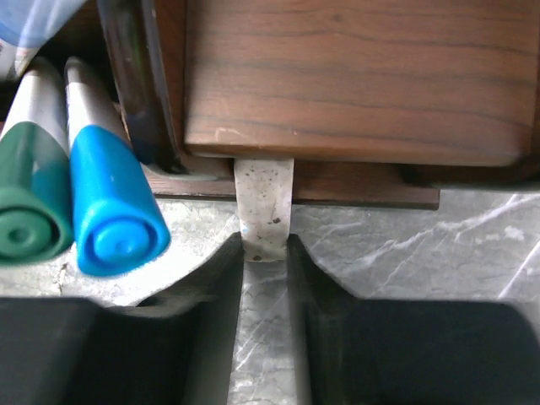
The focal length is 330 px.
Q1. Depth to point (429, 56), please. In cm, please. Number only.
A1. 6

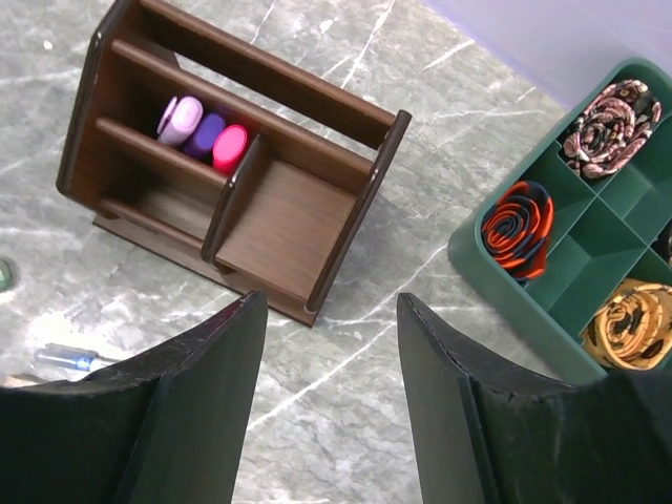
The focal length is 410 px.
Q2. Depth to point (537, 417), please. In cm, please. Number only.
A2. 5

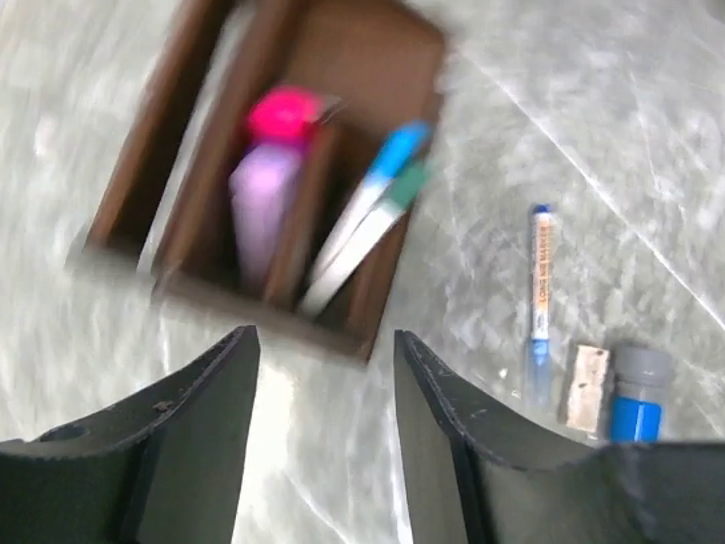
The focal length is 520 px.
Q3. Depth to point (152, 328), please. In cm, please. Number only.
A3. 34

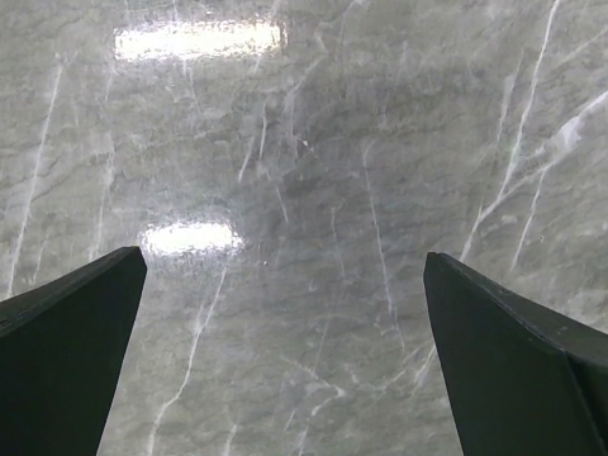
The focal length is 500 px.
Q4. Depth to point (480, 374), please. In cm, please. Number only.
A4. 11

